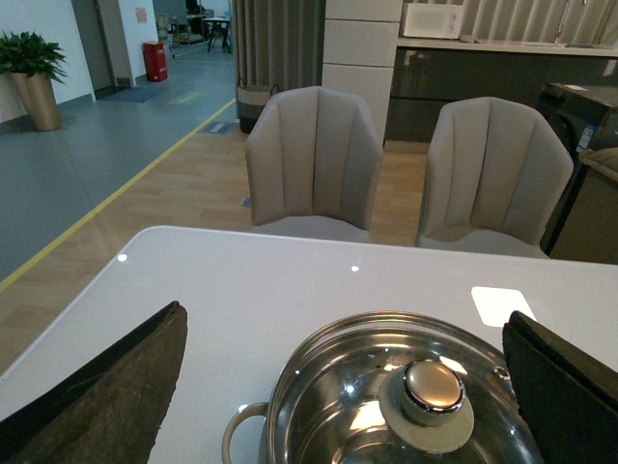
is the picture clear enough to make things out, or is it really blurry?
it's clear enough to make things out, though a bit soft and grainy.
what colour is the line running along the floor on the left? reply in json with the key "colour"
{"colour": "yellow"}
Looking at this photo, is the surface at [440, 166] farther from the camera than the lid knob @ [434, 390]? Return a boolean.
True
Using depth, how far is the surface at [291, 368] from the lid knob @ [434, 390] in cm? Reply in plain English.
Roughly 13.2 cm in a straight line.
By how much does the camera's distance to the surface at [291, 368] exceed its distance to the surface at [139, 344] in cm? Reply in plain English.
About 27.2 cm.
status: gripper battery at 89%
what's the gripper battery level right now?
89%
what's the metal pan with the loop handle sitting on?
a shiny white table
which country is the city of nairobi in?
kenya
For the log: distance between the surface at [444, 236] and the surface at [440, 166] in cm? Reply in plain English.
26.7 cm or so.
